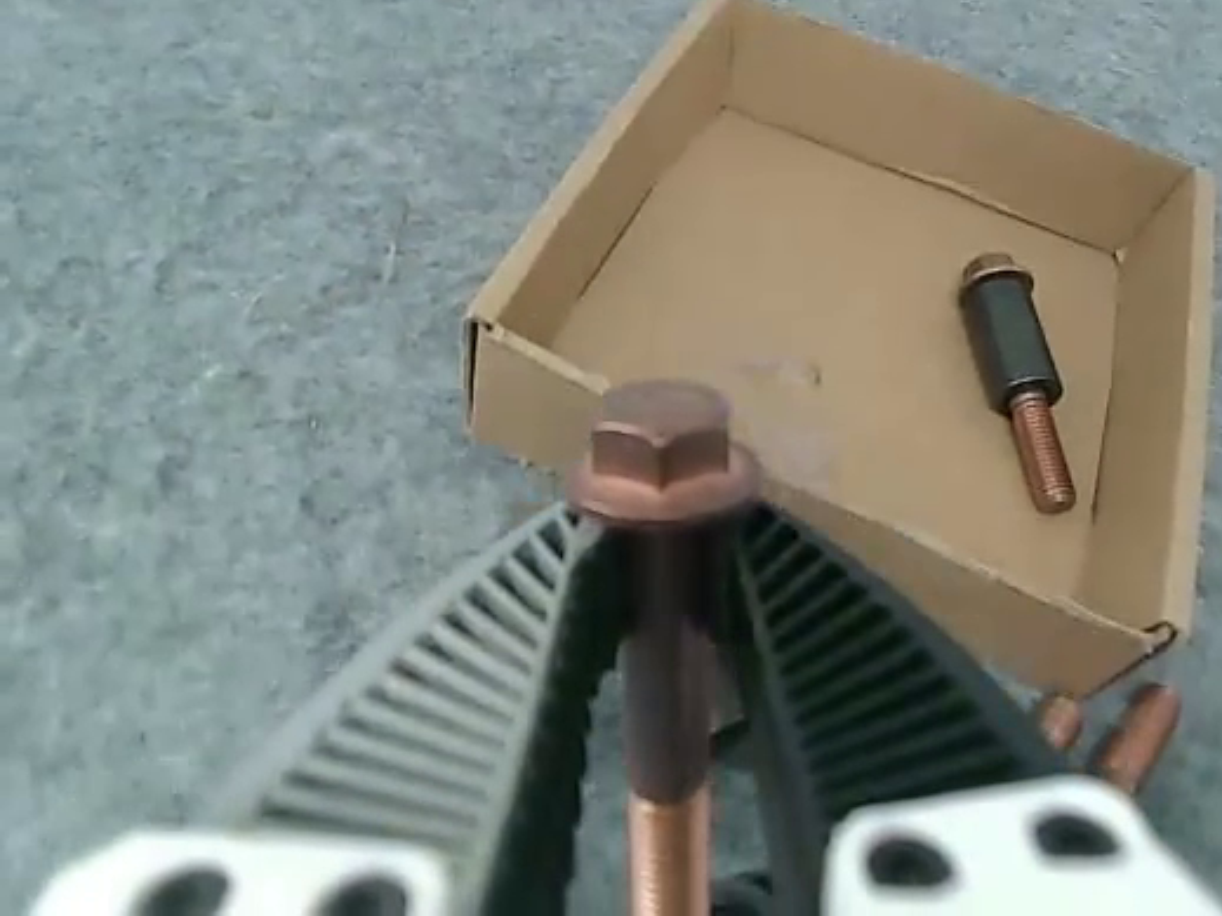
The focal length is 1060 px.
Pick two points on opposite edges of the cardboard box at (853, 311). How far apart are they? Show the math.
Real span ≈ 15.9 cm
Opposite edges: (562, 183), (1201, 465)
Span in pixels = √((1201 − 562)² + (465 − 183)²) = 698 px
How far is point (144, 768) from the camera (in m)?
0.200
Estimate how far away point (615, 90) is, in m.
0.345
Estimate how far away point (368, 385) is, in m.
0.261
